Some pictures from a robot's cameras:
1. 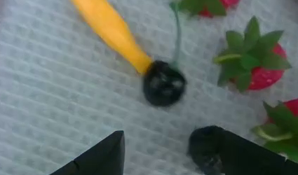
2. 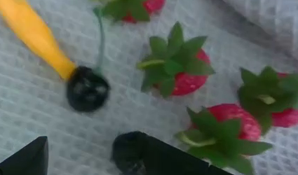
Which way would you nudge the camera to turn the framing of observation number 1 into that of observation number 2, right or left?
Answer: Right
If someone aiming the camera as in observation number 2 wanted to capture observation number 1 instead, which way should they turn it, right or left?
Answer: Left
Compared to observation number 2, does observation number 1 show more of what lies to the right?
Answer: No
